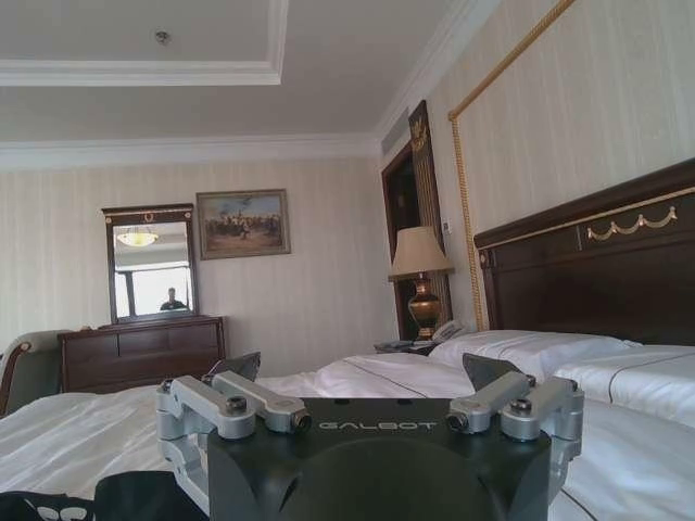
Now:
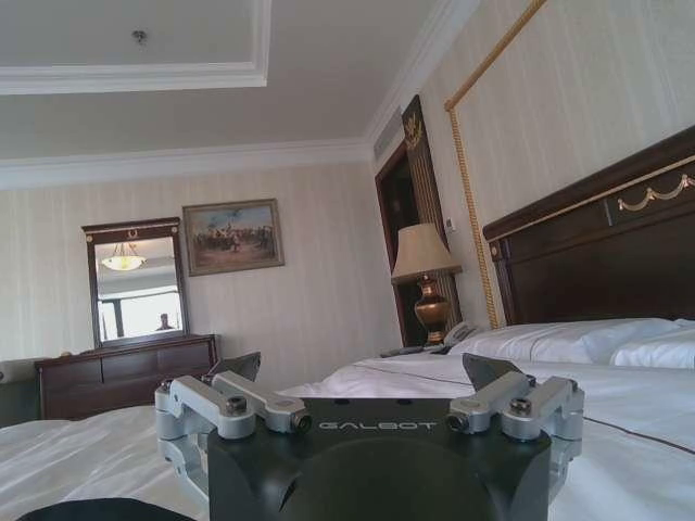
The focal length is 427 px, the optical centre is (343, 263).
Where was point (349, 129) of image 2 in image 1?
[358, 125]
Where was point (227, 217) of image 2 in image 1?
[238, 205]
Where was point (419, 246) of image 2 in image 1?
[416, 248]
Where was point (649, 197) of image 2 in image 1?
[613, 230]
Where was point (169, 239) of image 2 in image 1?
[183, 223]
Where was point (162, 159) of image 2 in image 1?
[178, 146]
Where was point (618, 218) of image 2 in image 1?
[587, 245]
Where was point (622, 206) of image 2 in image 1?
[591, 235]
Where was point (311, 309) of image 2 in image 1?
[313, 297]
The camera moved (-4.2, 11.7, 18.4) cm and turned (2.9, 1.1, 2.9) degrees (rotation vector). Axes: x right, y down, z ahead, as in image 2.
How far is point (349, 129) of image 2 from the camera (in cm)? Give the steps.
In image 1: (358, 125)
Lens distortion: small
Without the rotation = (358, 125) rotated by (-2.9, -1.1, -2.9) degrees = (343, 148)
Parallax in y = 148 - 129 = 19 px
Pixels from centre = 148 - 263 = -115 px
Depth = (focal length × move down - pixels from centre × move ahead) / parallax = (427 × 11.7 - (-115) × 18.4) / 19 = (4995.9 - (-2116)) / 19 = 7111.9 / 19 = 374.3 cm
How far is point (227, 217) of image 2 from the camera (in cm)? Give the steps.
In image 1: (238, 205)
Lens distortion: small
Without the rotation = (238, 205) rotated by (-2.9, -1.1, -2.9) degrees = (228, 232)
Parallax in y = 232 - 217 = 15 px
Pixels from centre = 232 - 263 = -31 px
Depth = (focal length × move down - pixels from centre × move ahead) / parallax = (427 × 11.7 - (-31) × 18.4) / 15 = (4995.9 - (-570.4)) / 15 = 5566.3 / 15 = 371.1 cm
